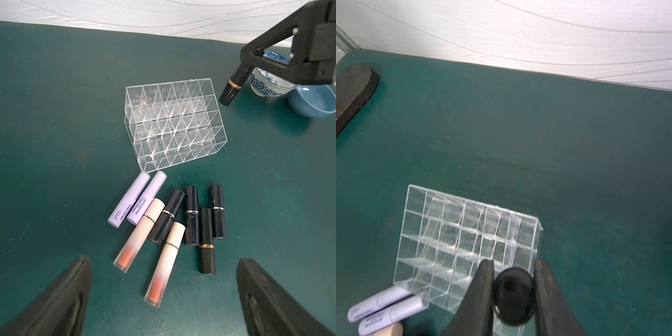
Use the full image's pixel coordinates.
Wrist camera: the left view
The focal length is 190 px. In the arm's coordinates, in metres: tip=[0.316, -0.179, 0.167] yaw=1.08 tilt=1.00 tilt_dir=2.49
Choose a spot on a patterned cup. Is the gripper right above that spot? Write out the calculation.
Patterned cup: at (265, 84)
Where the gripper would land: (133, 272)
Offset right in the image ~ 0.243 m
Offset up in the image ~ 0.319 m
Image right, in the arm's axes = (cos(yaw), sin(yaw)) = (cos(1.08), sin(1.08)) = (0.471, 0.882)
Image up, in the arm's axes = (-sin(yaw), cos(yaw)) = (-0.882, 0.471)
Move = offset right * image right + offset up * image up = 0.243 * (0.471, 0.882) + 0.319 * (-0.882, 0.471) = (-0.167, 0.365) m
New position = tip + move = (0.316, -0.179) + (-0.167, 0.365) = (0.149, 0.186) m
Length of the move = sqrt((-0.167)**2 + 0.365**2) = 0.401 m
Lined up (within 0.02 m)? 0.401 >= 0.02, so no
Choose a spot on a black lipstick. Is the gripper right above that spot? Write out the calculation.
Black lipstick: at (233, 84)
Where the gripper would land: (133, 272)
Offset right in the image ~ 0.104 m
Offset up in the image ~ 0.201 m
Image right, in the arm's axes = (cos(yaw), sin(yaw)) = (cos(1.08), sin(1.08)) = (0.471, 0.882)
Image up, in the arm's axes = (-sin(yaw), cos(yaw)) = (-0.882, 0.471)
Move = offset right * image right + offset up * image up = 0.104 * (0.471, 0.882) + 0.201 * (-0.882, 0.471) = (-0.128, 0.186) m
New position = tip + move = (0.316, -0.179) + (-0.128, 0.186) = (0.188, 0.007) m
Length of the move = sqrt((-0.128)**2 + 0.186**2) = 0.226 m
Lined up (within 0.02 m)? 0.226 >= 0.02, so no
